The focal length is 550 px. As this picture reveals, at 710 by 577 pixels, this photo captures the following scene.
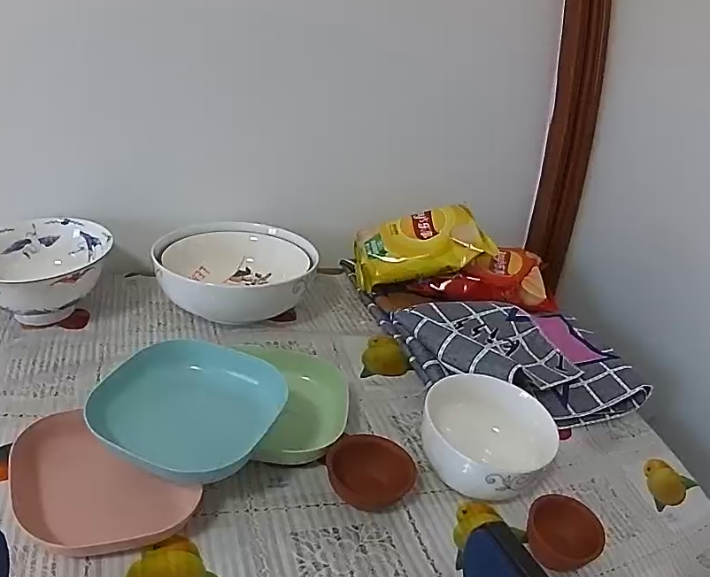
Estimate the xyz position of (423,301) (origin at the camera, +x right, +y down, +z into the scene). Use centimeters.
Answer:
(9.2, 1.6, 72.3)

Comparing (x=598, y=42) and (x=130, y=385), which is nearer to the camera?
(x=130, y=385)

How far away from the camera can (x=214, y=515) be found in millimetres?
366

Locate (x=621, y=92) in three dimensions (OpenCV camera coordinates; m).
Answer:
(0.425, -0.312, 0.740)

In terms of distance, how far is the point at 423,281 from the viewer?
72.4 centimetres

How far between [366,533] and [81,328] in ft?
1.272

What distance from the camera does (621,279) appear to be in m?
0.772

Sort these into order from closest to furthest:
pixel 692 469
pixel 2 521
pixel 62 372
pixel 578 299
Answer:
pixel 2 521 < pixel 62 372 < pixel 692 469 < pixel 578 299

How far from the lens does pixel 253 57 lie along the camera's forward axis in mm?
648

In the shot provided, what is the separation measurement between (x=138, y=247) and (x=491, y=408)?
49.7 cm

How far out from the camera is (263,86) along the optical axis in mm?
669

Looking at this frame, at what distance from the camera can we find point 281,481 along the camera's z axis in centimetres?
41.1

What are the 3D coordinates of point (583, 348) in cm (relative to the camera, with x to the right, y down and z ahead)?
(28.4, 6.3, 62.6)

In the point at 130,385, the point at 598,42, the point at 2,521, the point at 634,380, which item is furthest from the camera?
the point at 598,42

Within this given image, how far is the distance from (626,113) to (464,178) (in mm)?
289

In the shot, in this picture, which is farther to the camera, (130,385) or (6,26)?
(6,26)

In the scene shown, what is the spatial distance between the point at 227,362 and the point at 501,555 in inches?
15.00

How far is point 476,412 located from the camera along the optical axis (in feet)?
1.583

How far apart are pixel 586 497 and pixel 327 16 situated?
62.8cm

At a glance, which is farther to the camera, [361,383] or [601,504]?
[361,383]

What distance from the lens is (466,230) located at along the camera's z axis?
2.280ft

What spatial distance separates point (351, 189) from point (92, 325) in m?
0.402

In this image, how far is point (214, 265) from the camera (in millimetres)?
690
